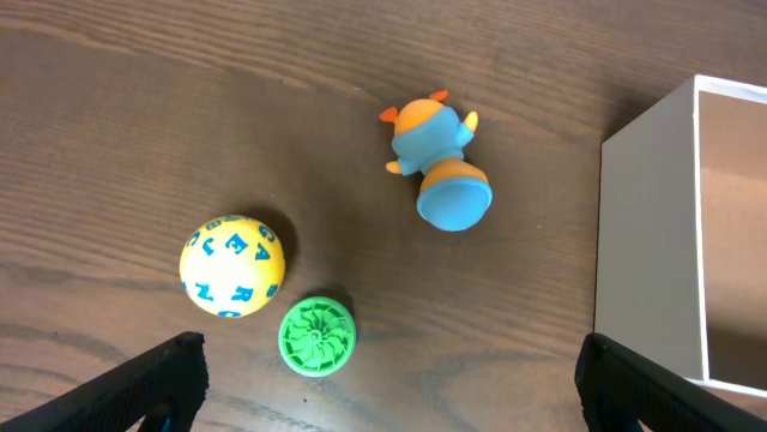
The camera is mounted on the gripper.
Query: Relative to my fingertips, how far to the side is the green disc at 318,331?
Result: left: 4.5 cm
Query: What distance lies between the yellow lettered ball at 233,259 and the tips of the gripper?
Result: 16.5 cm
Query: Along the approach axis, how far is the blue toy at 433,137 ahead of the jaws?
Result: 21.0 cm
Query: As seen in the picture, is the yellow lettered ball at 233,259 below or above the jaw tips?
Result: above
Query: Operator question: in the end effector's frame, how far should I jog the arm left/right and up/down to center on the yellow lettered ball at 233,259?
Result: left: 9.2 cm, down: 5.3 cm
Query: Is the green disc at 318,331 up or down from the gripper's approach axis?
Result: down
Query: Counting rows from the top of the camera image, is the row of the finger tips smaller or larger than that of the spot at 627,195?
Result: larger
